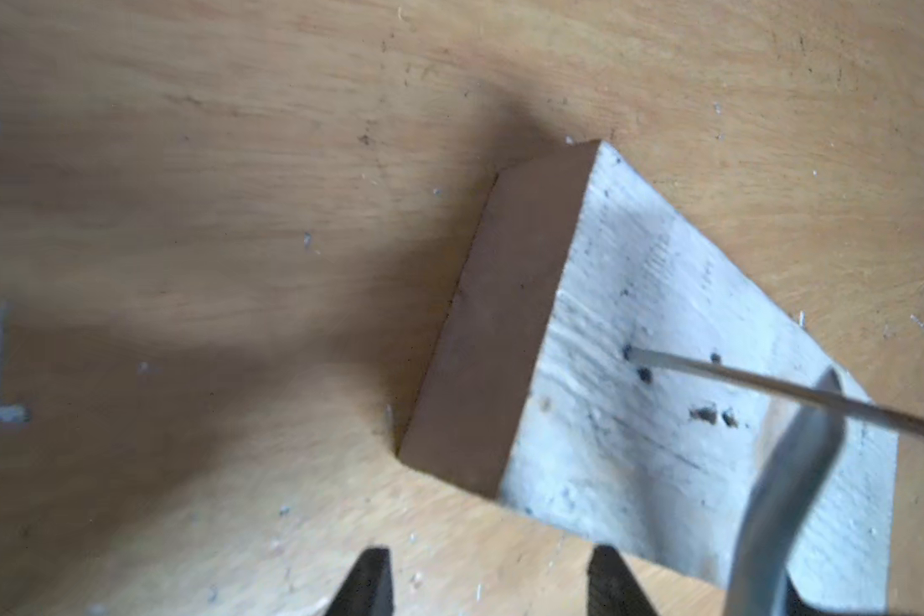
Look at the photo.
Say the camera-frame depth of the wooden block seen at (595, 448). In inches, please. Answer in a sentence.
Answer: The camera is 4.7 inches from the wooden block seen at (595, 448).
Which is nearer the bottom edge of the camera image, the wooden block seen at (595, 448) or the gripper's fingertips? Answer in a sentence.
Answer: The gripper's fingertips are closer to the bottom edge than the wooden block seen at (595, 448).
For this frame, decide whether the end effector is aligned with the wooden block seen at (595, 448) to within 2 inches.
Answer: Yes.
